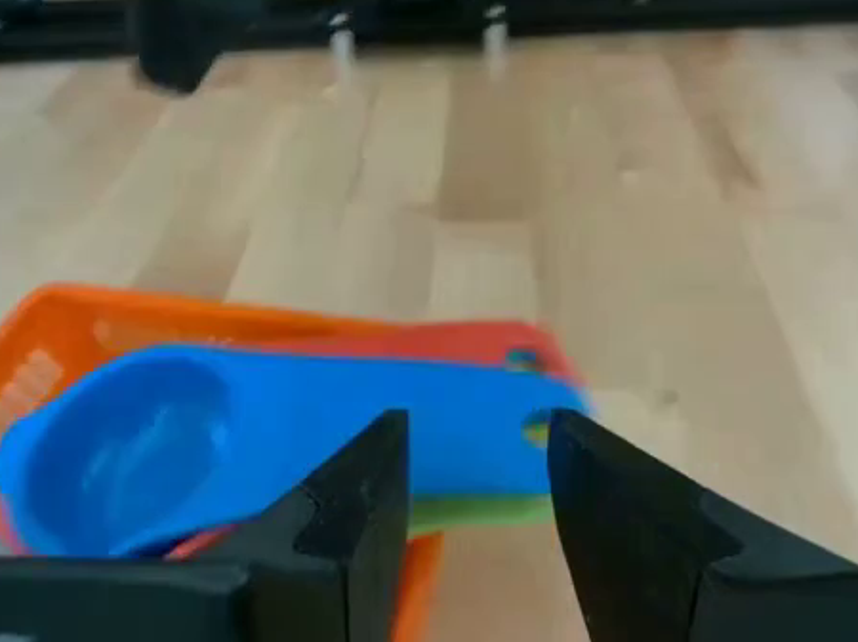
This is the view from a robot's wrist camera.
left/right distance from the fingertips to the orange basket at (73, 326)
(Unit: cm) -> left by 12.9
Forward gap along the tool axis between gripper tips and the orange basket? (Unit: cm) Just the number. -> 10.0
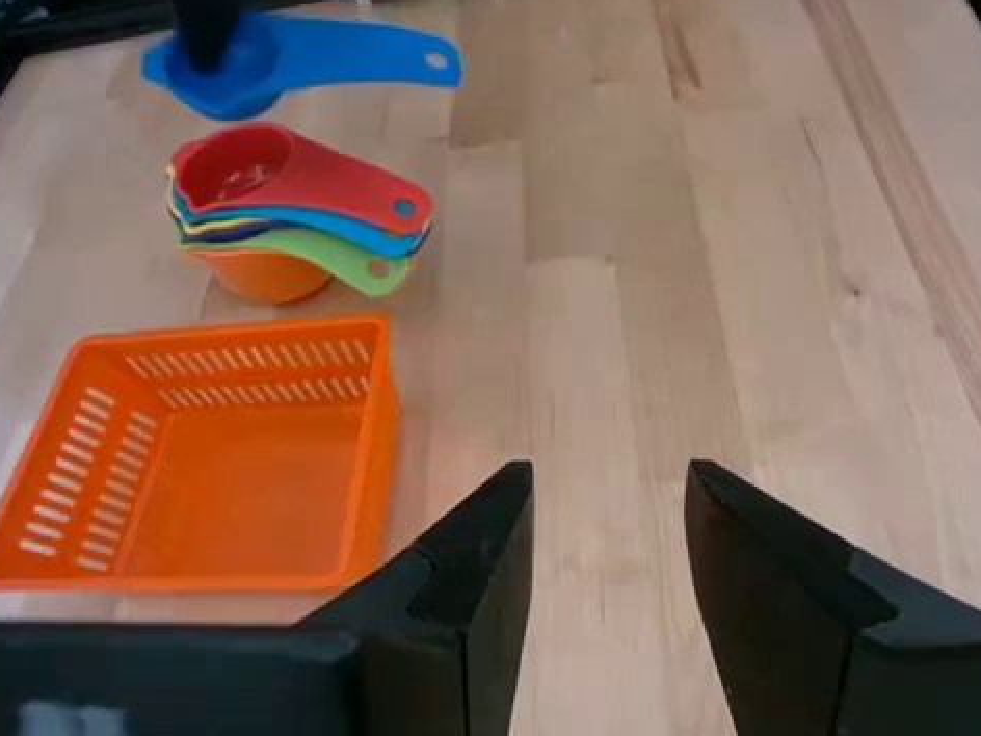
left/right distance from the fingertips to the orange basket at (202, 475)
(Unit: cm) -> left by 17.5
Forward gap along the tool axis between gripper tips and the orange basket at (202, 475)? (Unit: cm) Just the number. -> 18.8
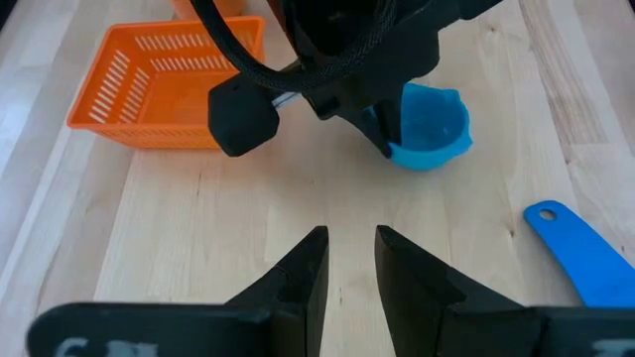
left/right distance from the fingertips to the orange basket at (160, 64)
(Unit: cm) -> left by 17.6
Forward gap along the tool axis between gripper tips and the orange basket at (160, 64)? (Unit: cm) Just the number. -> 25.2
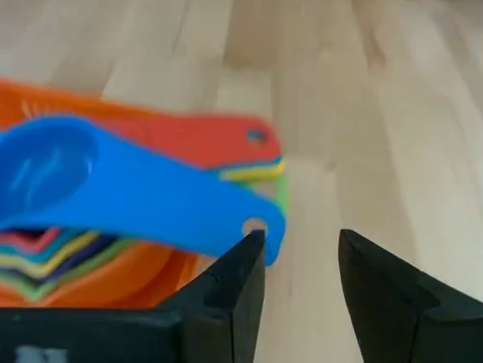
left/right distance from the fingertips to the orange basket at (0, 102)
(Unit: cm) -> left by 16.9
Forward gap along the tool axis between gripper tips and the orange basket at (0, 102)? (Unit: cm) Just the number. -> 9.6
